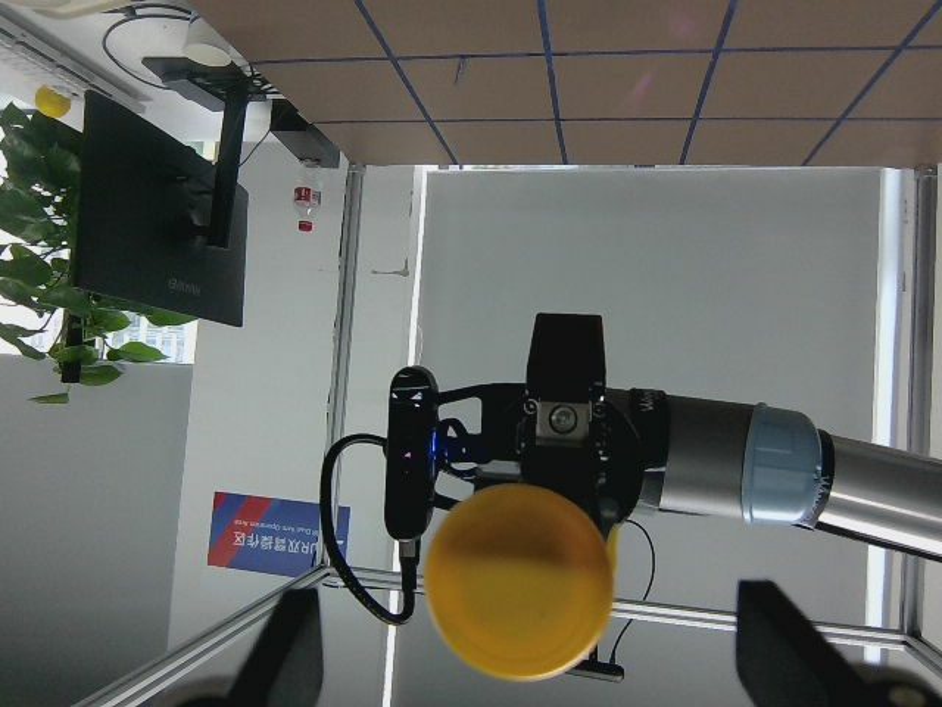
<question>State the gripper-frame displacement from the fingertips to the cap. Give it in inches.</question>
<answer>Left by 0.1 inches / up by 0.3 inches / back by 0.2 inches.</answer>
